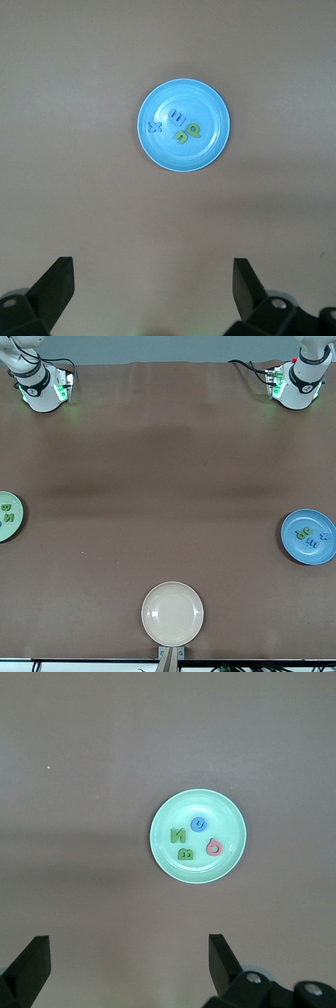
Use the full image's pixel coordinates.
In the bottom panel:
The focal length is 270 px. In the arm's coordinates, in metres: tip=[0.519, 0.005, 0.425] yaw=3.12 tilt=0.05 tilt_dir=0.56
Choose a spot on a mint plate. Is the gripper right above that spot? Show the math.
Mint plate: pixel (202, 871)
Spot straight below the gripper: (149, 839)
Gap right in the picture: about 0.113 m
Gap up in the picture: about -0.068 m
Picture right, in the arm's axes = (cos(yaw), sin(yaw)) = (cos(3.12), sin(3.12)) = (-1.000, 0.022)
Picture up, in the arm's axes = (-sin(yaw), cos(yaw)) = (-0.022, -1.000)
Move = gap right * picture right + gap up * picture up = 0.113 * (-1.000, 0.022) + (-0.068) * (-0.022, -1.000) = (-0.112, 0.070) m
Target = tip + move = (0.519, 0.005) + (-0.112, 0.070) = (0.407, 0.075) m
Distance to move = sqrt((-0.112)^2 + 0.070^2) = 0.132 m
Lined up (within 0.02 m)? 0.132 >= 0.02, so no
